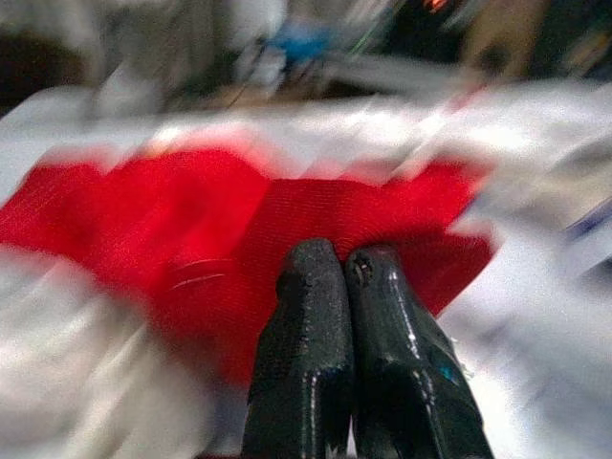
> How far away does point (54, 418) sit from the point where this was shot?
approximately 178 millimeters
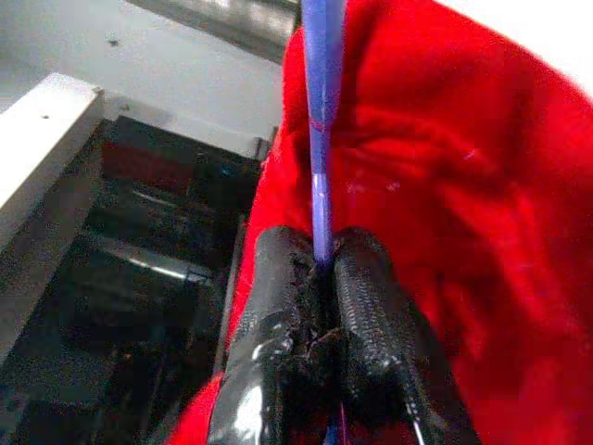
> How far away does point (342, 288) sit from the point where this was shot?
approximately 70 millimeters
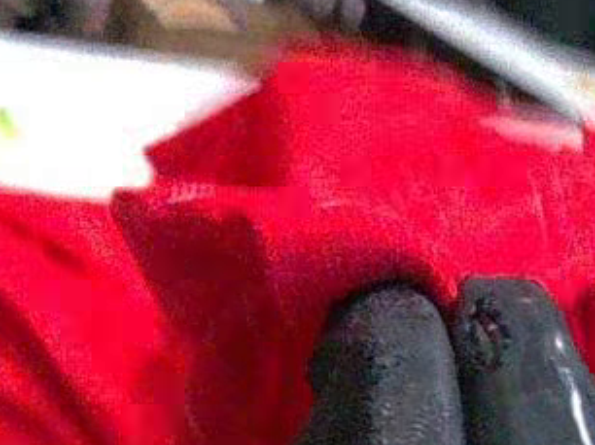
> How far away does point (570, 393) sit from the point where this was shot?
approximately 65 millimeters
